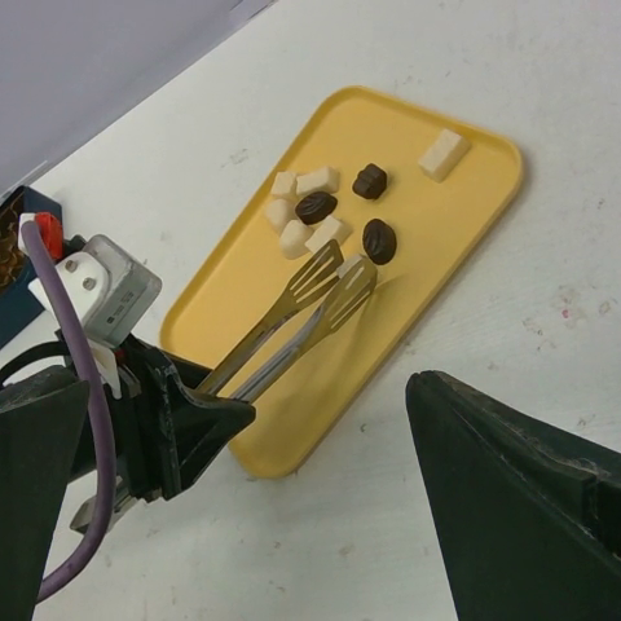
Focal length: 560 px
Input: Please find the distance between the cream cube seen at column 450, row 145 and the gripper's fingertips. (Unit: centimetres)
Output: I'd put it at 33.0 cm.
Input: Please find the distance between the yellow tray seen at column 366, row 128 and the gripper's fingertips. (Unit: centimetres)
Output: I'd put it at 39.5 cm.
